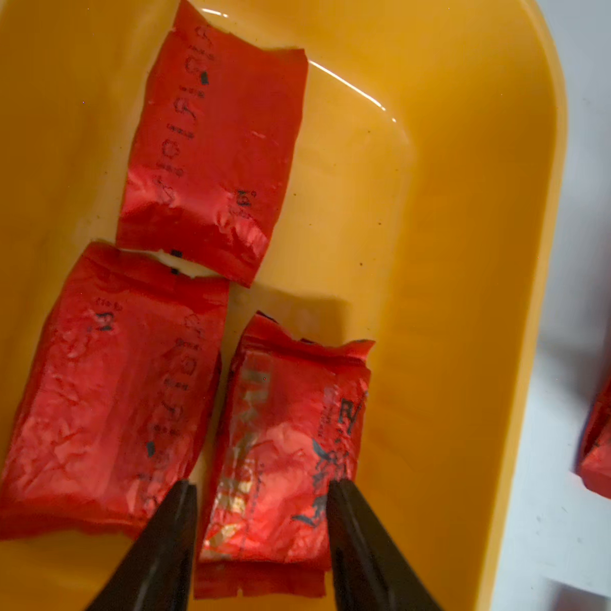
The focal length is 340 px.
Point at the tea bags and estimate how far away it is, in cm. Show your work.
Location: (205, 159)
Opposite edges: (179, 256), (246, 42)
Size in pixels = √((246 − 179)² + (256 − 42)²) = 224 px
Real size ≈ 8.4 cm
Distance from the camera = focal length × real size / size in pixels = 340 × 8.4 / 224 = 12.8 cm
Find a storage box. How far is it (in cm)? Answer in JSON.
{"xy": [442, 266], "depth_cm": 14.6}
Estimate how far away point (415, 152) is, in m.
0.17
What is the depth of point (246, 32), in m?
0.15
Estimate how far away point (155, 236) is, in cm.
12.5
